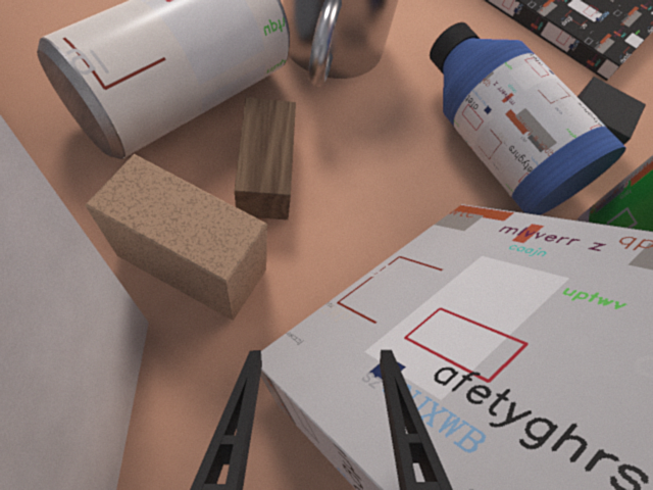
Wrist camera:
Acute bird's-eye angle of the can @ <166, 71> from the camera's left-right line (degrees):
44 degrees
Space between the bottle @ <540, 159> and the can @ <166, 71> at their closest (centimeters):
9.1 cm
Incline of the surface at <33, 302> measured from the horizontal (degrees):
90 degrees
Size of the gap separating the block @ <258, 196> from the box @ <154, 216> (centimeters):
2.0 cm
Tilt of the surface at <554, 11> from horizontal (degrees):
0 degrees
